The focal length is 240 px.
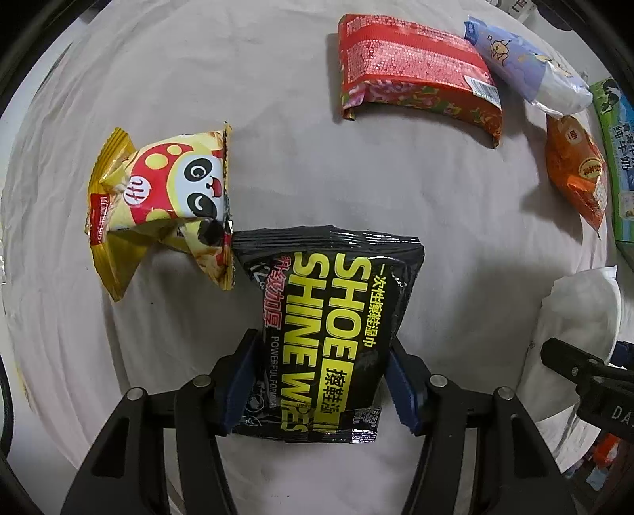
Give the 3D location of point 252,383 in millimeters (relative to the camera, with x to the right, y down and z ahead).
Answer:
(-26, 46, 86)

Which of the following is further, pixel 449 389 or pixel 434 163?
pixel 434 163

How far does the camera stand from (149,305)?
109 millimetres

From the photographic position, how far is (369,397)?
0.095 metres

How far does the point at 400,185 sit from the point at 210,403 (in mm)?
117

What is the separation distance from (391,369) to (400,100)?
13.1 centimetres

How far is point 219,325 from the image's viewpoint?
11.1cm

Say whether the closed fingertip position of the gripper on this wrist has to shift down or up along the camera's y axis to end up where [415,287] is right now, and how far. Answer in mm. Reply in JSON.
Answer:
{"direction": "up", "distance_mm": 26}

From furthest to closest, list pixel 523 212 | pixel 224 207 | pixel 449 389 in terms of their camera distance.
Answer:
1. pixel 523 212
2. pixel 224 207
3. pixel 449 389

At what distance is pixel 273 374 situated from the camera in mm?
93

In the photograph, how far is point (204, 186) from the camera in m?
0.081

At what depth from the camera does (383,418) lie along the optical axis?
11.7 cm

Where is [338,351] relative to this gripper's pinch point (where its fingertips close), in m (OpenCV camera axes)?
(0.008, -0.002, -0.038)

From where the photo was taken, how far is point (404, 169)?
0.346 feet

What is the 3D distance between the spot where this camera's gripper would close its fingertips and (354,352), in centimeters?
4.1

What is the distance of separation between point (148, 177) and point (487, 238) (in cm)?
16.2

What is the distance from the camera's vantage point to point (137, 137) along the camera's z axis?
0.104 meters

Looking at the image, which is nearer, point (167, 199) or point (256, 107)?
point (167, 199)

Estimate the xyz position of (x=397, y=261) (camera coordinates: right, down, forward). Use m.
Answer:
(0.031, -0.003, 0.091)

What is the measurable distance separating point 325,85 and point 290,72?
0.89 inches

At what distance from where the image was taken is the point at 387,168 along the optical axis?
0.105m

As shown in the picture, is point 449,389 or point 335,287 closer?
point 449,389

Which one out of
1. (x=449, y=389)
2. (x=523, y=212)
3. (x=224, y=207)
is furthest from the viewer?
(x=523, y=212)

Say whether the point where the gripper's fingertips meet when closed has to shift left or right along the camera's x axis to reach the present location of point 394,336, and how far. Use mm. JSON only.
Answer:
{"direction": "right", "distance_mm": 32}

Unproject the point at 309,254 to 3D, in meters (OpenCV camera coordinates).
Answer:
(-0.003, -0.005, 0.090)

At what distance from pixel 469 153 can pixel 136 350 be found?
22.5 centimetres

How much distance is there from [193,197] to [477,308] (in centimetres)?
14.3
